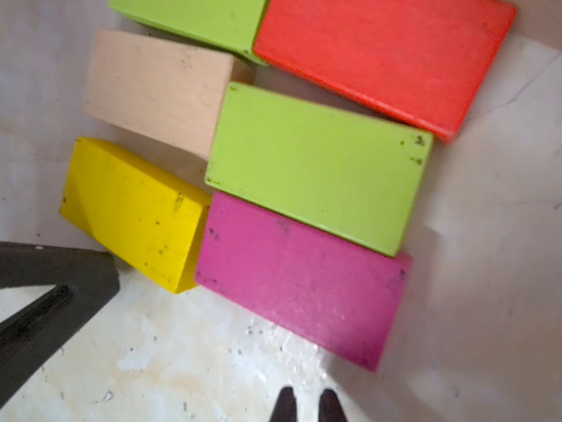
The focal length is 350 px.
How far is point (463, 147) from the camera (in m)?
0.095
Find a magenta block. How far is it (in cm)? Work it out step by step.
Location: (311, 281)
Edge pixels: (201, 249), (395, 314)
Size in the image = √((395 − 201)² + (314 − 249)²) = 205 px
Actual size ≈ 6.0 cm
Distance from the camera = focal length × actual size ÷ size in the image = 350 × 6.0 ÷ 205 = 10.2 cm
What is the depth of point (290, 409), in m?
0.088
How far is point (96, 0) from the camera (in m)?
0.144
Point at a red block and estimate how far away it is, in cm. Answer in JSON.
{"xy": [387, 36], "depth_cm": 8.8}
